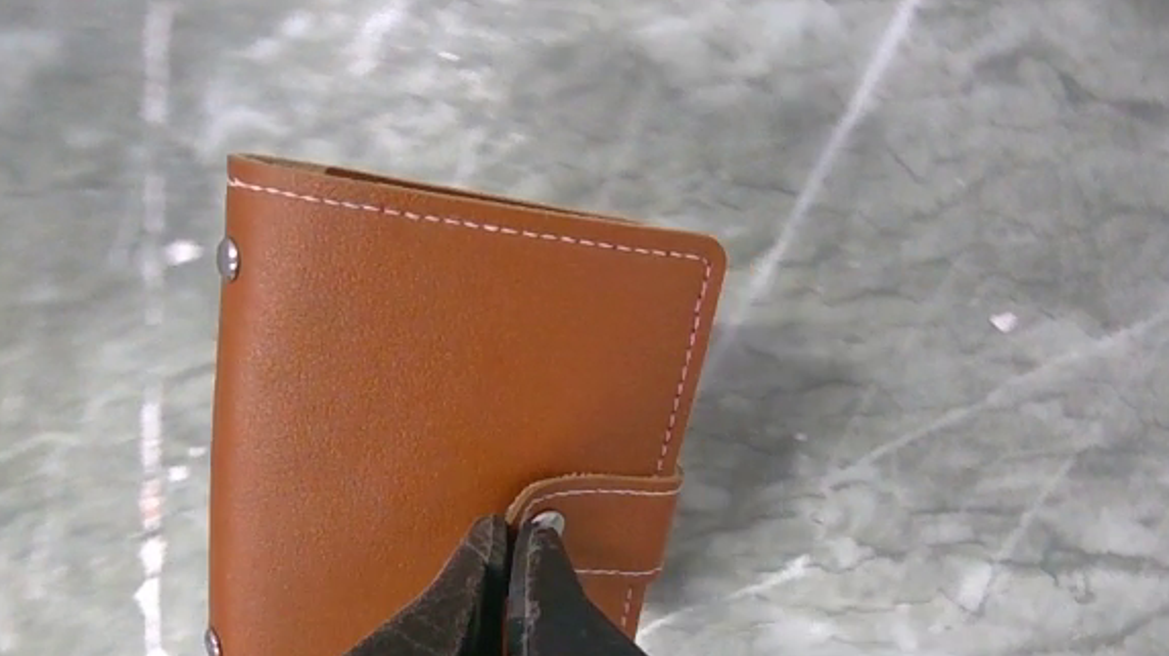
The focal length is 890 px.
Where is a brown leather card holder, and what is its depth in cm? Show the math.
Position in the image: (462, 332)
Endpoints: (215, 421), (677, 465)
Span in pixels = sqrt((677 - 215)**2 + (465 - 421)**2) = 464 px
True span ~ 7.9 cm
Depth = focal length * true span / span in pixels = 890 * 7.9 / 464 = 15.2 cm
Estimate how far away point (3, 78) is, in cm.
24.6
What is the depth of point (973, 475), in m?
0.19
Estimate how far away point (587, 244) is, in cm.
13.8
